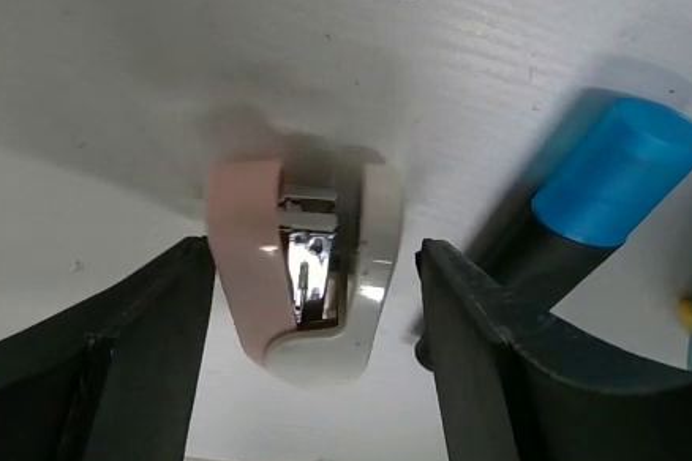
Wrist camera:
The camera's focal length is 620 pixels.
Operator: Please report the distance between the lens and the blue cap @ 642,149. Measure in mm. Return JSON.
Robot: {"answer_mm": 127}
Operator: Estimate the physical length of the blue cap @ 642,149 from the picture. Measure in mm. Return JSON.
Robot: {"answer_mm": 36}
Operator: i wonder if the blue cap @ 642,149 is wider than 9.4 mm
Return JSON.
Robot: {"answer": true}
